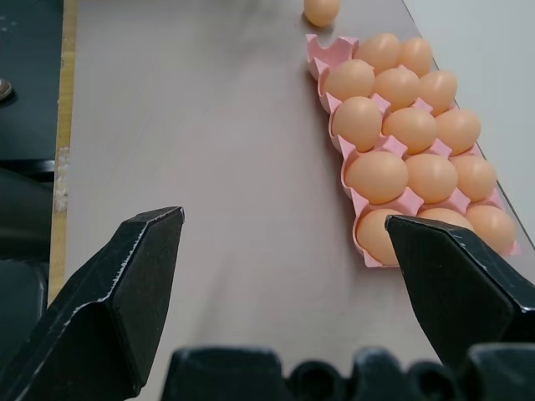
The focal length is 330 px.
required jaw opening for the near-corner egg at (378,175) (mm) = 41
